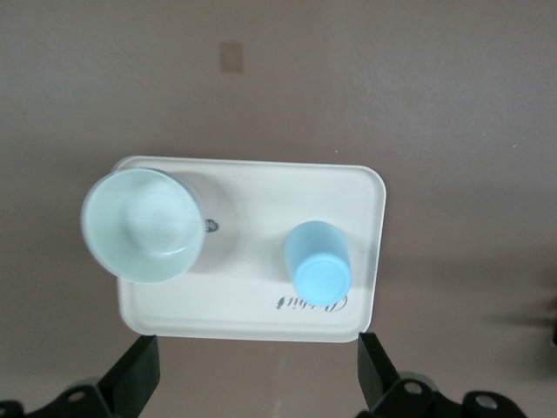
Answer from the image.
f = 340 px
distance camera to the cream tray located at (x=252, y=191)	38 centimeters
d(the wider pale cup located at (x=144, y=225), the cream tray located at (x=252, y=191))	13 centimeters
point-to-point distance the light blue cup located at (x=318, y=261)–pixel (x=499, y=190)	24 centimeters
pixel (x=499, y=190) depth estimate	39 centimeters
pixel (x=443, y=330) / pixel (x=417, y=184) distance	20 centimeters
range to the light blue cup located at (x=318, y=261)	32 centimeters
